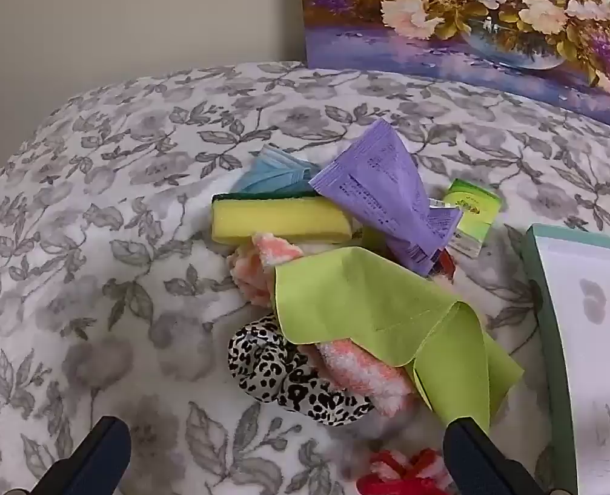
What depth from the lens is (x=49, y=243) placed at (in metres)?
0.34

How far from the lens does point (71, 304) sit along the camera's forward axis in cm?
28.3

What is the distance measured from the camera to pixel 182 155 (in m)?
0.41

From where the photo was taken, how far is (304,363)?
202mm

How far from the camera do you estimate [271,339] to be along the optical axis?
0.695 ft

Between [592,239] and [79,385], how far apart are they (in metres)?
0.45

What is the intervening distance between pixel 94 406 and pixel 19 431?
8.2 cm

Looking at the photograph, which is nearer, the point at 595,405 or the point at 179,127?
the point at 595,405

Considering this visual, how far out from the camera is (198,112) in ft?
1.55

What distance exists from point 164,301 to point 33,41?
73.9 centimetres

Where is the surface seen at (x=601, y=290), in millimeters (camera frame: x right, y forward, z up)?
(267, 255, -23)

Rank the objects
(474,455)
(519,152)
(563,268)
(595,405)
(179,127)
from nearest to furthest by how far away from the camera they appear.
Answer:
(474,455), (595,405), (563,268), (519,152), (179,127)

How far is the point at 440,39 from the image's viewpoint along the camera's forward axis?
462 millimetres

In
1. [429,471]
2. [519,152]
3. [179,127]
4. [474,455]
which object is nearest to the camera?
[474,455]

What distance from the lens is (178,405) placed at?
22.2cm

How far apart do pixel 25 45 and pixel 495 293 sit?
942mm

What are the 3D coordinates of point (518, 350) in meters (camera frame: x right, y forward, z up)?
(0.157, 0.232, -0.068)

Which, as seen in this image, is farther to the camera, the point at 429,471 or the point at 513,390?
the point at 513,390

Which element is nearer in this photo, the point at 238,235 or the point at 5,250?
the point at 238,235

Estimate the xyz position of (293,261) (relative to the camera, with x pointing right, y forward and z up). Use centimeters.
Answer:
(-0.6, 20.5, -0.7)

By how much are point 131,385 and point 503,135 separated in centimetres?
45.0

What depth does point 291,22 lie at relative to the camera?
538mm

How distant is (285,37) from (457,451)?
2.068 feet
